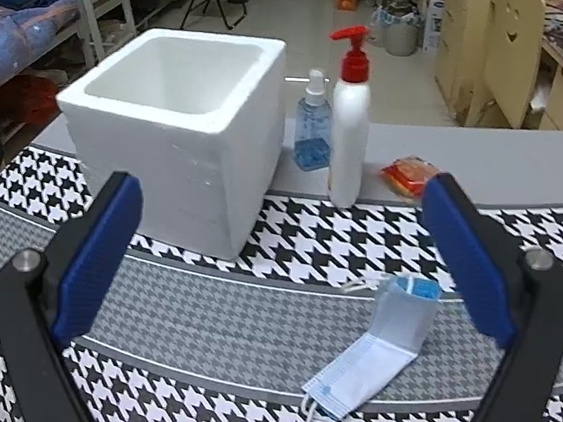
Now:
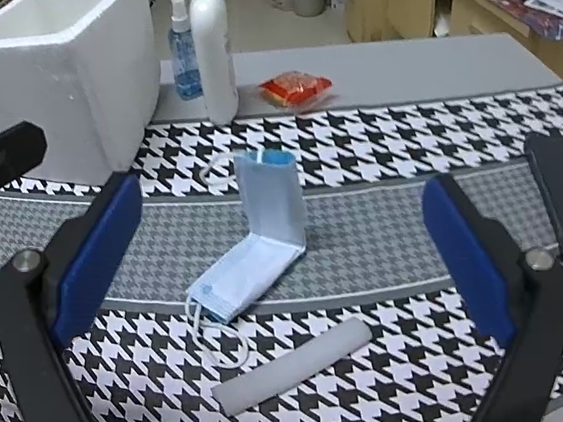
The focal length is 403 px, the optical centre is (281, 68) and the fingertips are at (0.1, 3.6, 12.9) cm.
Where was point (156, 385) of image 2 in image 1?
out of view
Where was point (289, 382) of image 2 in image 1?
out of view
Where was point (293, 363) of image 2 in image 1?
out of view
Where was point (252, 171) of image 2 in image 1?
[399, 298]
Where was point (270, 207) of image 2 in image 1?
[399, 322]
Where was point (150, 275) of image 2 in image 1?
[264, 363]
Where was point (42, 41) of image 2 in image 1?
[185, 123]
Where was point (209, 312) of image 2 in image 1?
[323, 409]
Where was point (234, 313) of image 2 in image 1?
[347, 412]
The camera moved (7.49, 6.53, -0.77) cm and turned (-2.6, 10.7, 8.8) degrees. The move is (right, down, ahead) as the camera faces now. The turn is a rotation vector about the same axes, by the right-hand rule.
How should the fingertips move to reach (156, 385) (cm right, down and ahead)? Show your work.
Match in image 1: out of view, so can't triangulate
Depth ≈ 19.0 cm
Right of the camera ≈ -8.1 cm
Down from the camera ≈ 20.6 cm
Offset = (right, down, depth) − fingertips = (-8.1, 20.6, 19.0) − (0.1, 3.6, 12.9) = (-8.2, 17.0, 6.1) cm
Would the fingertips close on that exact spot? no
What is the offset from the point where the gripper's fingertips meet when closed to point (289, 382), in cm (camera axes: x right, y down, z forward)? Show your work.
Match in image 1: out of view, so can't triangulate
Depth ≈ 19.0 cm
Right of the camera ≈ 0.5 cm
Down from the camera ≈ 19.2 cm
Offset = (right, down, depth) − fingertips = (0.5, 19.2, 19.0) − (0.1, 3.6, 12.9) = (0.4, 15.6, 6.1) cm
Would the fingertips close on that exact spot? no
